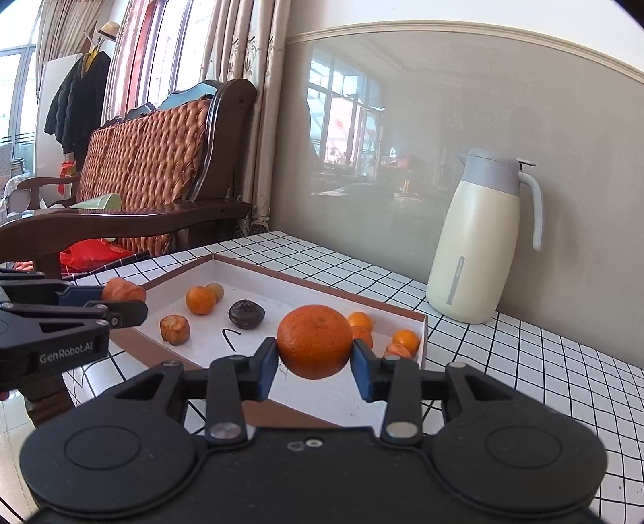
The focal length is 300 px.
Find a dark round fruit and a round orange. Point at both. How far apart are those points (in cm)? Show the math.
Dark round fruit: at (244, 313), depth ≈ 35.9 cm
Round orange: at (314, 335), depth ≈ 13.7 cm
Difference across the image ≈ 8.8 cm
Depth difference = 35.9 − 13.7 = 22.2 cm
Total distance = √(difference across the image² + depth difference²) = √(8.8² + 22.2²) = 23.9 cm
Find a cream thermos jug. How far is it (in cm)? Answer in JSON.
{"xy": [477, 242], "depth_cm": 40.6}
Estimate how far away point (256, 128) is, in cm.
73.7
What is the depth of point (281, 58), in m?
0.658
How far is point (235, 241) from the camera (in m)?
0.669
